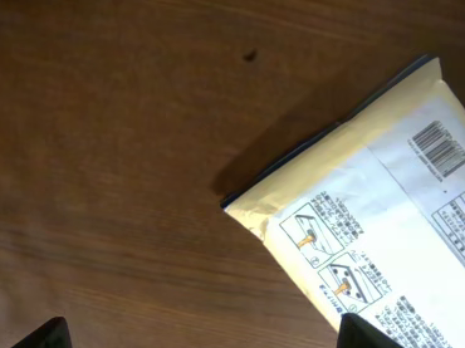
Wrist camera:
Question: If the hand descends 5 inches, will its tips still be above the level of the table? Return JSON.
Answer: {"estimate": true}

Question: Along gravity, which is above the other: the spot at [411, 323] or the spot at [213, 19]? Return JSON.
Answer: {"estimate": "spot at [411, 323]"}

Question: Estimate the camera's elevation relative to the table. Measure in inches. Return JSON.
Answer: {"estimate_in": 9.6}

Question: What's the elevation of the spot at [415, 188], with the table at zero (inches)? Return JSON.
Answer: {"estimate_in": 1.4}

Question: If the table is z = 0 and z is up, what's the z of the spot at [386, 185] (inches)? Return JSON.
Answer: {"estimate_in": 1.3}

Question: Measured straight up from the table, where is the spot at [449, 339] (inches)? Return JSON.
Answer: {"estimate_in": 1.1}

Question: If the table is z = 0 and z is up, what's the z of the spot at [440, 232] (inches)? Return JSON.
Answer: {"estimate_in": 1.3}

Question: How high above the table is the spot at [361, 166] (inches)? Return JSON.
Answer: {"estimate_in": 1.3}

